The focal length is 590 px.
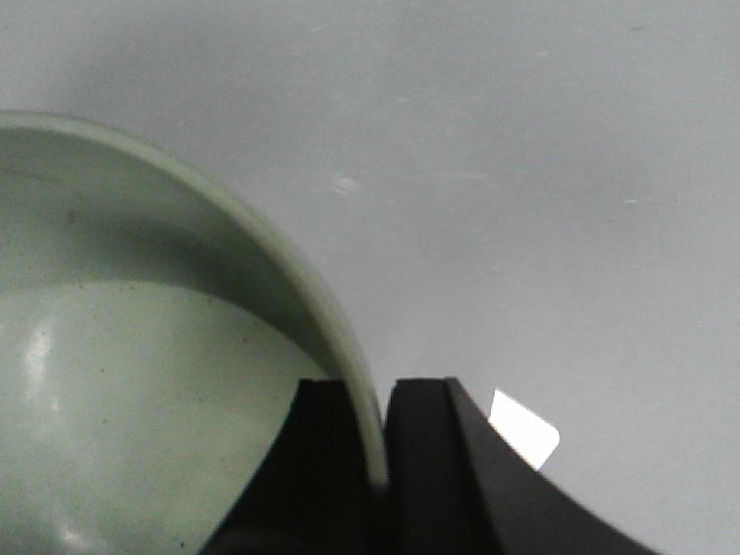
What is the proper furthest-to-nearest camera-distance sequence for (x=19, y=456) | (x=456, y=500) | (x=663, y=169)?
(x=663, y=169) → (x=19, y=456) → (x=456, y=500)

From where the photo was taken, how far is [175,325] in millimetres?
153

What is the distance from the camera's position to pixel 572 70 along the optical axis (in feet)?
0.581

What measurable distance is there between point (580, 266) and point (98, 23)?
17.4 cm

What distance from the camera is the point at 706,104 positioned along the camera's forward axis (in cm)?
17.4

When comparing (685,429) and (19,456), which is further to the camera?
(685,429)

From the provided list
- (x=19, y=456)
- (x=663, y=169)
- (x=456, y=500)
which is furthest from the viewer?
(x=663, y=169)

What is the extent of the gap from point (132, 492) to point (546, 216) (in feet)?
0.460

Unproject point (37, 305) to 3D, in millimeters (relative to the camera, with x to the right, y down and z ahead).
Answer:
(-85, 7, 151)

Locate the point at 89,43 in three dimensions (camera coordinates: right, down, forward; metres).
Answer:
(-0.092, -0.077, 0.192)

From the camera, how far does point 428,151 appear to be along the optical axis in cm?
18.5

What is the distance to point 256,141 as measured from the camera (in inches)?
7.49

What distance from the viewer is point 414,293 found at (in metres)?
0.191

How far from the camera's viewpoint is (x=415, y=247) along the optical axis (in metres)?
0.189

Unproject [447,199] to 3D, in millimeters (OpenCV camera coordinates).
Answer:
(25, -25, 186)

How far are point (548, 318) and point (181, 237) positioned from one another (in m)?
0.114

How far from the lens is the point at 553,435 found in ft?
0.629

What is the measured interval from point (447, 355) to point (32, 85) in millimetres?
165

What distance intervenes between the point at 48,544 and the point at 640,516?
0.565 feet

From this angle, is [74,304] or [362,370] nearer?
[74,304]

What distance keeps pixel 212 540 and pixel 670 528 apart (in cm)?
17.0

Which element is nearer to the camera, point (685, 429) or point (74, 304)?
point (74, 304)

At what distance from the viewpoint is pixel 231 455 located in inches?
5.96
